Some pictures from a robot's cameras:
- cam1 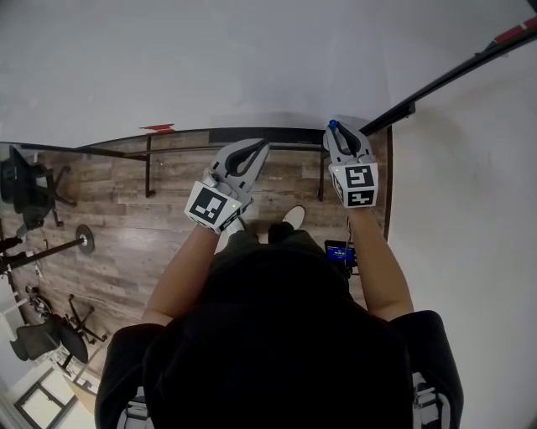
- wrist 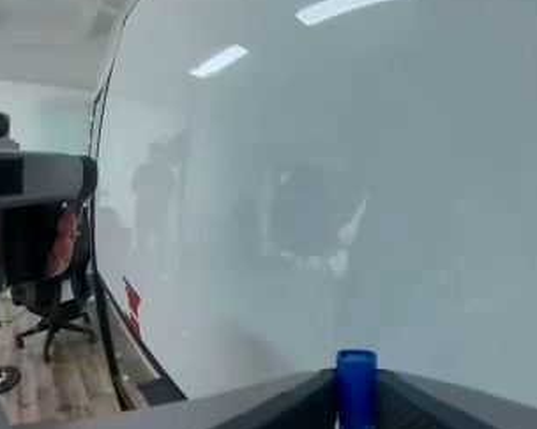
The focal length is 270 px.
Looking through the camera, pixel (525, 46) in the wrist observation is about 7 centimeters away.
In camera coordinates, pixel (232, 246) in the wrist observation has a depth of 24 centimeters.
